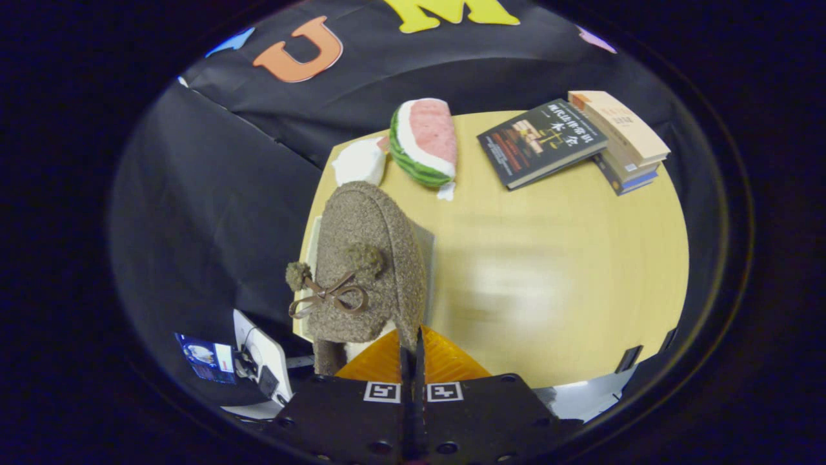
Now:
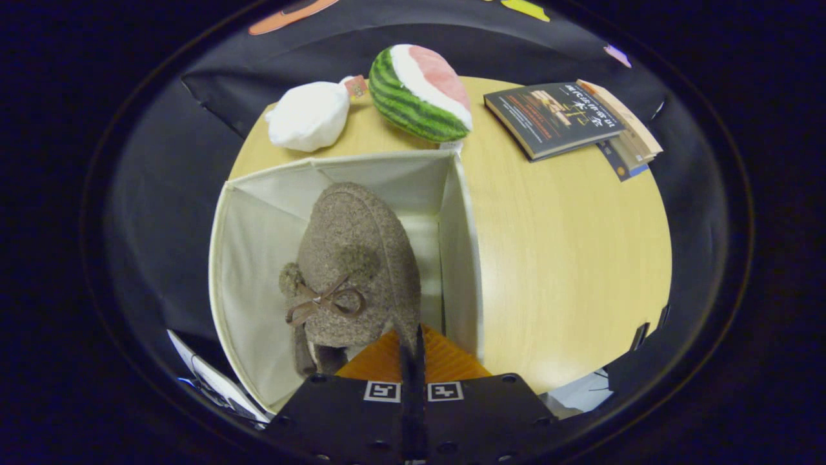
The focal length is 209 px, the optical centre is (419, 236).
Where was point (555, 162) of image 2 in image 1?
[535, 187]
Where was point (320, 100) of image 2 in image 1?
[362, 160]
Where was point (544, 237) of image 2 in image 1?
[508, 251]
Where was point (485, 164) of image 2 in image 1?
[471, 197]
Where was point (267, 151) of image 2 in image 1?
[335, 187]
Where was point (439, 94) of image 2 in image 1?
[425, 155]
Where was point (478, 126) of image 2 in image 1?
[471, 165]
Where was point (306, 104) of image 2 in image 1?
[353, 162]
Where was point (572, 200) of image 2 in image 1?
[545, 220]
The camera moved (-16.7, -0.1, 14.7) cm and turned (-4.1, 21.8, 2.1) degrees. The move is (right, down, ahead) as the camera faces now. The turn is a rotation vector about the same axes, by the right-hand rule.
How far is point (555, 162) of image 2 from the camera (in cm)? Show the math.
Same point in image 1: (535, 187)
Lens distortion: too large to triangulate
Depth ≈ 30.3 cm
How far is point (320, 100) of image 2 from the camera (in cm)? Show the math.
Same point in image 1: (362, 160)
Lens distortion: too large to triangulate
Depth ≈ 22.9 cm
